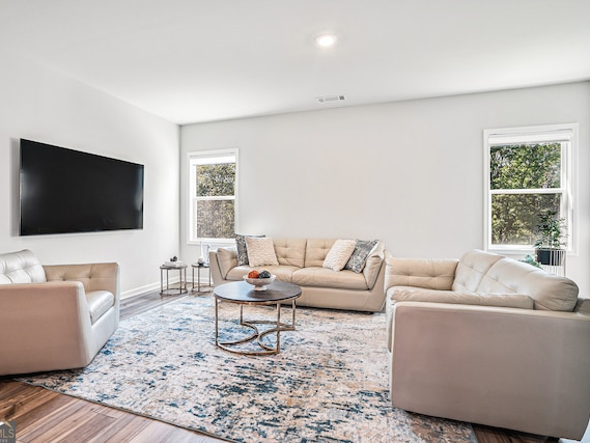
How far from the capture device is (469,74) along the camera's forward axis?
3791 mm

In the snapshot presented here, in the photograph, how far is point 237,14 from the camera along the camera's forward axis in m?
2.59

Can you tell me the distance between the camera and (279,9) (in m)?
2.55

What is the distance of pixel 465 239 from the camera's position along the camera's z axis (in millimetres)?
4422

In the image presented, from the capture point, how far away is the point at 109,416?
1.86 meters

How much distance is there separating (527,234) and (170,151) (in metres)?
5.29

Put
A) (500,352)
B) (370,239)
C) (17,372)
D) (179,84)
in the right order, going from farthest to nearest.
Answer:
1. (370,239)
2. (179,84)
3. (17,372)
4. (500,352)

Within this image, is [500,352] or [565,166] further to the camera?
[565,166]

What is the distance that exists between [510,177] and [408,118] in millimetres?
1489

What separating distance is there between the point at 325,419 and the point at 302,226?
338 centimetres

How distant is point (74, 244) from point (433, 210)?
14.7 ft

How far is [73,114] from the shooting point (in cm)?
378

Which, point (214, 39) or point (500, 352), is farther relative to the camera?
point (214, 39)

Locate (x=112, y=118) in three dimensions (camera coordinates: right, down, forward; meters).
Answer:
(-2.41, -1.35, 4.32)

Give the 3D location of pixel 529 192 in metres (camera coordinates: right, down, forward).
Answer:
(2.92, -0.36, 4.32)

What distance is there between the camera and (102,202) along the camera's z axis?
4.08 m

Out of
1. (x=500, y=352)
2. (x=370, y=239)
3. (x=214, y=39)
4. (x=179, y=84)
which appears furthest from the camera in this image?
(x=370, y=239)

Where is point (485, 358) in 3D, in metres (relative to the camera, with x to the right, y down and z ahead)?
(0.97, 0.70, 1.75)

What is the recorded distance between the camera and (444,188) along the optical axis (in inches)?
177

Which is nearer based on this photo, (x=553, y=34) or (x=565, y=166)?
(x=553, y=34)

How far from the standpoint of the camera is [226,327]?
334 cm

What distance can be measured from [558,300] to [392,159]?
3.21 meters

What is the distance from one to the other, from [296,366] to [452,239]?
296cm
